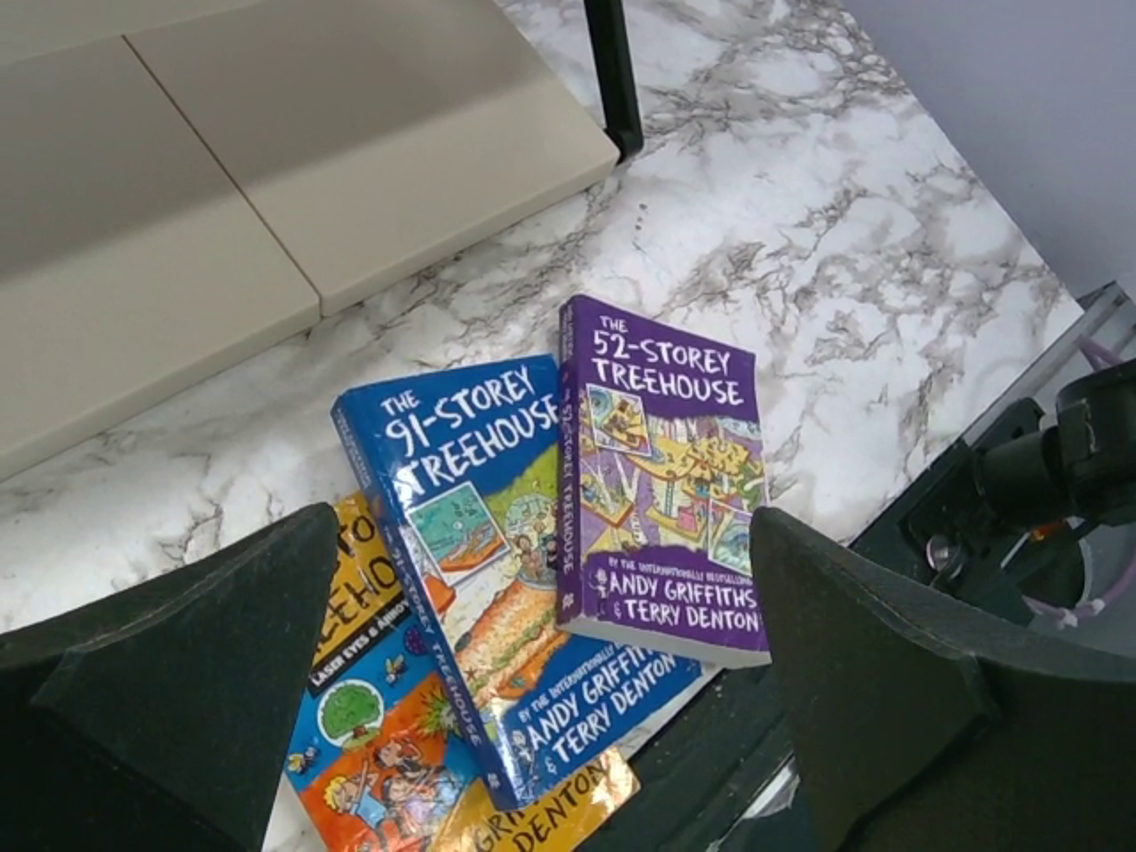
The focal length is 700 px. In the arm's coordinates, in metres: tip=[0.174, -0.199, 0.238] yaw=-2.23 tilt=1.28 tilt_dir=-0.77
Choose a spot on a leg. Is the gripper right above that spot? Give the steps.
Leg: pixel (615, 80)
Spot straight below the gripper: (422, 622)
Error right in the picture ≈ 0.102 m
Error up in the picture ≈ 0.362 m
Picture right, in the arm's axes = (cos(yaw), sin(yaw)) = (cos(-2.23), sin(-2.23)) = (-0.612, -0.790)
Picture up, in the arm's axes = (-sin(yaw), cos(yaw)) = (0.790, -0.612)
Move = error right * picture right + error up * picture up = 0.102 * (-0.612, -0.790) + 0.362 * (0.790, -0.612) = (0.224, -0.302) m
Goal = tip + move = (0.174, -0.199) + (0.224, -0.302) = (0.398, -0.501) m
Distance to move = sqrt(0.224^2 + (-0.302)^2) = 0.376 m
Lined up (within 0.02 m)? 0.376 >= 0.02, so no
